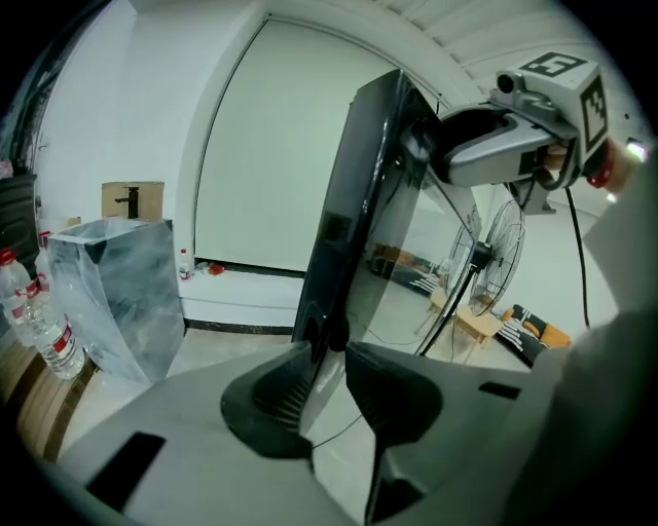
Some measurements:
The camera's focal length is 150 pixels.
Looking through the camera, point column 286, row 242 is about 112.0 centimeters away.
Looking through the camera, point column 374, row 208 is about 7.7 centimeters away.
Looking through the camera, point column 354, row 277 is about 8.9 centimeters away.
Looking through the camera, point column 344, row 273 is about 8.6 centimeters away.
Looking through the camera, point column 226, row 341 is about 97.5 centimeters away.
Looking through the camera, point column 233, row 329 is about 104.3 centimeters away.
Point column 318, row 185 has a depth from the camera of 102.7 centimeters.
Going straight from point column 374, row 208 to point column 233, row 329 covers 132.6 centimeters.
